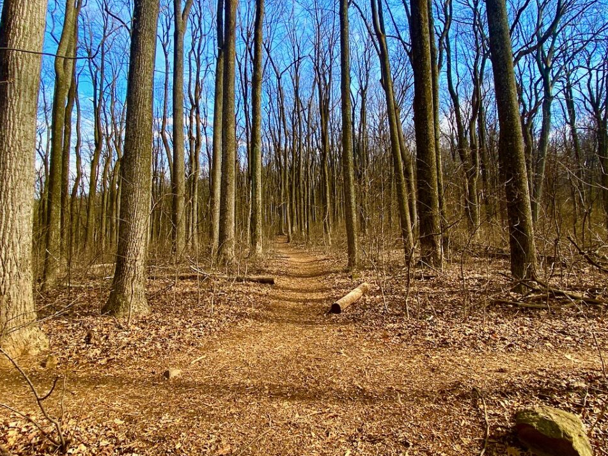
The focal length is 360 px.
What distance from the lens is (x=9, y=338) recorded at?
395cm

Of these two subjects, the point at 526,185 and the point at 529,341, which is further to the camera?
the point at 526,185

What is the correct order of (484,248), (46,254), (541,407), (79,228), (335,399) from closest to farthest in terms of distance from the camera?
(541,407), (335,399), (46,254), (484,248), (79,228)

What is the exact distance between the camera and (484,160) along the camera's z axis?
51.2ft

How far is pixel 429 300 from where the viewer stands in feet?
20.9

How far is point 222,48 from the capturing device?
12.2 metres

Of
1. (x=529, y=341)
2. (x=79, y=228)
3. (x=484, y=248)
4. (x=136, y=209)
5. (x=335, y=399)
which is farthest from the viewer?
(x=79, y=228)

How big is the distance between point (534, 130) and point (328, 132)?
1097 cm

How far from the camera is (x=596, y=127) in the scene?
18.5 meters

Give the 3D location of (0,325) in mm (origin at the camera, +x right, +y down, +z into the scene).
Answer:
(-3201, 1018, 3873)

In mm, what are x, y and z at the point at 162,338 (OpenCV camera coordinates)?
(-1929, 1492, 4998)

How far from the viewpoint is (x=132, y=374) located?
397 cm

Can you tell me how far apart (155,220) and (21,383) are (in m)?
8.54

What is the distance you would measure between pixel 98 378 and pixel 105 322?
64.7 inches

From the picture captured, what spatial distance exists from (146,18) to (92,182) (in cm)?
1277

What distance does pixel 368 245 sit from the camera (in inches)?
347

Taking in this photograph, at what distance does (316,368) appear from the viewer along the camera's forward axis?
13.3 feet

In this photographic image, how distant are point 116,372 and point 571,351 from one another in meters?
5.05

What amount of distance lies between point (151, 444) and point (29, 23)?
450cm

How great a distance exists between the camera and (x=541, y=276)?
6.38 meters

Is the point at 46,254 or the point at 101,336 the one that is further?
the point at 46,254

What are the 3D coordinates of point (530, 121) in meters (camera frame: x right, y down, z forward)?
(10.11, -4.76, 15.80)

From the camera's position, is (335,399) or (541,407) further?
(335,399)
